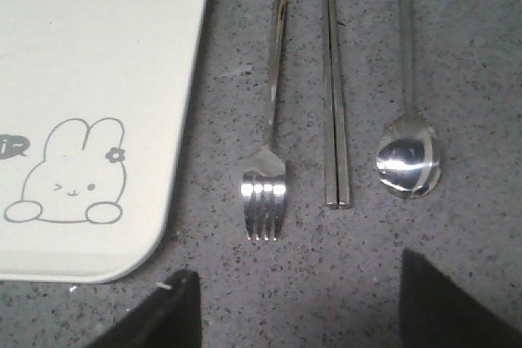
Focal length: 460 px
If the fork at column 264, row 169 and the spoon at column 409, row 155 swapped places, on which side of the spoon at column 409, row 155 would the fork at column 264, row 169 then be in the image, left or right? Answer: Right.
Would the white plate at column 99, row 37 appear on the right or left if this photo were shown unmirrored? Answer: Left.
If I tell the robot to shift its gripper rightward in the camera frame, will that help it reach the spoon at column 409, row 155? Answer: Yes.
